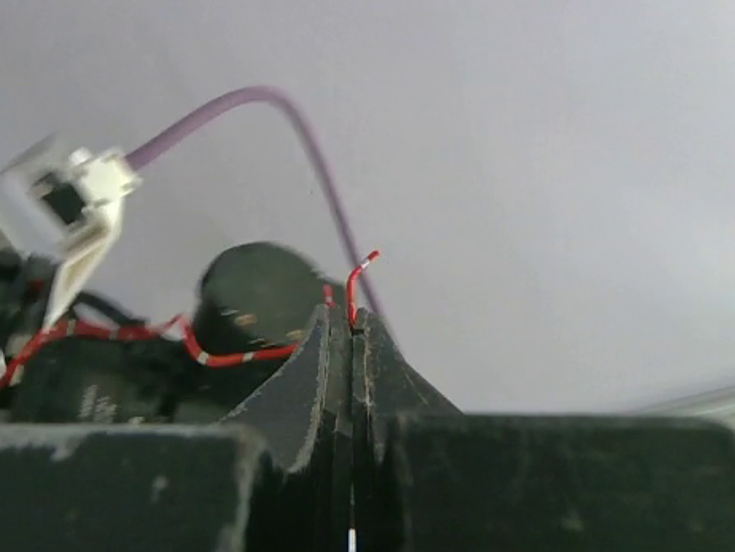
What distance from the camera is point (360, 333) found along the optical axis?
12.1 centimetres

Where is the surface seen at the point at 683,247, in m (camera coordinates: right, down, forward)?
(0.330, -0.030, 0.650)

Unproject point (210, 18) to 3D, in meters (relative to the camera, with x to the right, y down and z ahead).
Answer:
(-0.147, -0.241, 0.570)

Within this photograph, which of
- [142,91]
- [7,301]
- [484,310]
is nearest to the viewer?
[7,301]

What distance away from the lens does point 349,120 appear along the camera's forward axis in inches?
24.07

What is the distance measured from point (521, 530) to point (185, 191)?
2.223 feet

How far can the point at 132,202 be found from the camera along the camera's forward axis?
678mm

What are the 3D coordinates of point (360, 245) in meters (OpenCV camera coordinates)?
(-0.008, -0.034, 0.686)

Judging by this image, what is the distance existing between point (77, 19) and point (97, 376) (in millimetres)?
449

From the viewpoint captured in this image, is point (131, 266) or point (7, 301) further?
point (131, 266)

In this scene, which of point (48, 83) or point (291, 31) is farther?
point (48, 83)

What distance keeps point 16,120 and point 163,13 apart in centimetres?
20.4

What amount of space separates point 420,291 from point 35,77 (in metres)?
0.46

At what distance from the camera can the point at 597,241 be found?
2.153 feet

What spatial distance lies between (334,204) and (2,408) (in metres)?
0.44

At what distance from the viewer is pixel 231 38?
578 mm

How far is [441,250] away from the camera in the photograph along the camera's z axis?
26.73 inches

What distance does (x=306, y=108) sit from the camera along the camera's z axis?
609 millimetres

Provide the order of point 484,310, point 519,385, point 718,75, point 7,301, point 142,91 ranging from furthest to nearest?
point 519,385 → point 484,310 → point 142,91 → point 718,75 → point 7,301

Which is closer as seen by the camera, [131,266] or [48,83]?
[48,83]

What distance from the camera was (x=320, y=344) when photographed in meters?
0.11

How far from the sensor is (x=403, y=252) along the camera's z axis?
0.69m

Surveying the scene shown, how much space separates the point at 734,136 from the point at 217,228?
0.53m
